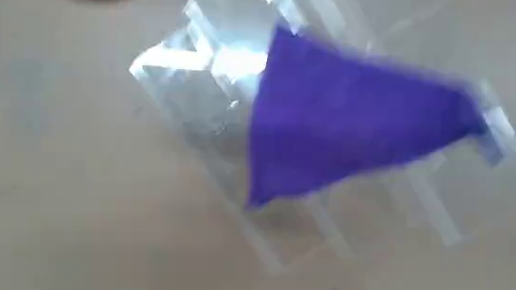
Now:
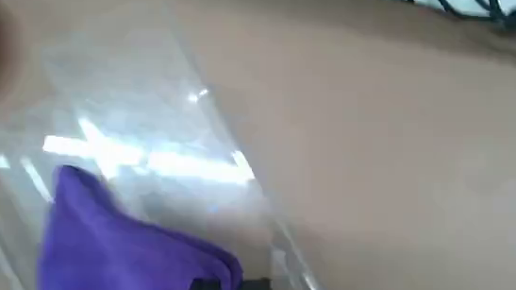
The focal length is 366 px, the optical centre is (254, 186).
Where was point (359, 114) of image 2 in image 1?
out of view
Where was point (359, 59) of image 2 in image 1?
out of view
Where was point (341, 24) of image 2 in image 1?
out of view
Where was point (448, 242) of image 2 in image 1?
out of view
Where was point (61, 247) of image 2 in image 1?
[278, 88]
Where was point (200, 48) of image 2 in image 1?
out of view
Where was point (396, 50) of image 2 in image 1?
out of view
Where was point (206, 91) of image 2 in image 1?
out of view
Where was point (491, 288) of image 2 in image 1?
out of view
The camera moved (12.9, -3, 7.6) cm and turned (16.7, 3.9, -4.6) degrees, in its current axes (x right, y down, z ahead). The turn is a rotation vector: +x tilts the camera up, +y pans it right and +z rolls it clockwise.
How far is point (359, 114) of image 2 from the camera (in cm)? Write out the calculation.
Match in image 1: out of view, so can't triangulate
Depth by eye ≈ 37.0 cm
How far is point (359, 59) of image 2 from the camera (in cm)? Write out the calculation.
Match in image 1: out of view, so can't triangulate
Depth by eye ≈ 37.2 cm
